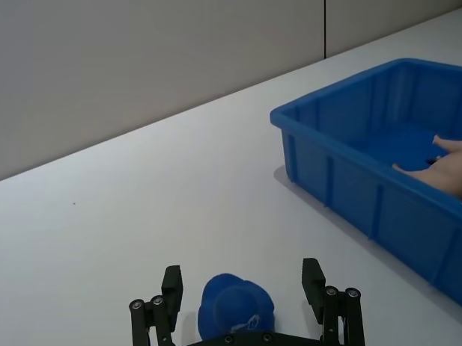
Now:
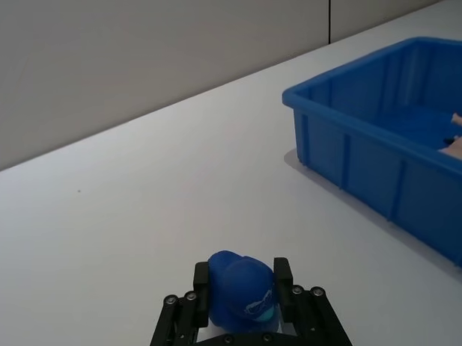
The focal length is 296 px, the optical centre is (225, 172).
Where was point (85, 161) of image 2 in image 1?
[82, 173]
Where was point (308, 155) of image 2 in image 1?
[296, 173]
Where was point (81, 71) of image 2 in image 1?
[80, 85]
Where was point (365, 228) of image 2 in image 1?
[347, 246]
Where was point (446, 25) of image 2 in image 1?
[438, 42]
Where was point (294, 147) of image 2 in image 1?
[283, 164]
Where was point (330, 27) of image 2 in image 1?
[325, 42]
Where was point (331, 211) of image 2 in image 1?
[315, 229]
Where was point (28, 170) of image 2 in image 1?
[26, 180]
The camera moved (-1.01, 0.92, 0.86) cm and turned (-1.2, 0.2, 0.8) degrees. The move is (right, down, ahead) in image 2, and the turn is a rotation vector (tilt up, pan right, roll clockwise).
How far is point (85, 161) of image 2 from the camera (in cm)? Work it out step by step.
Same point in image 1: (82, 173)
Lens distortion: small
Without the rotation = (82, 173) rotated by (1.2, -0.2, -0.8) degrees = (81, 169)
Shift in y = 169 - 161 = 8 px, too small to triangulate
Depth ≈ 35.2 cm
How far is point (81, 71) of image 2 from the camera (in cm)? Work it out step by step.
Same point in image 1: (80, 85)
Lens distortion: small
Without the rotation = (80, 85) rotated by (1.2, -0.2, -0.8) degrees = (77, 80)
Shift in y = 80 - 71 = 9 px, too small to triangulate
Depth ≈ 38.5 cm
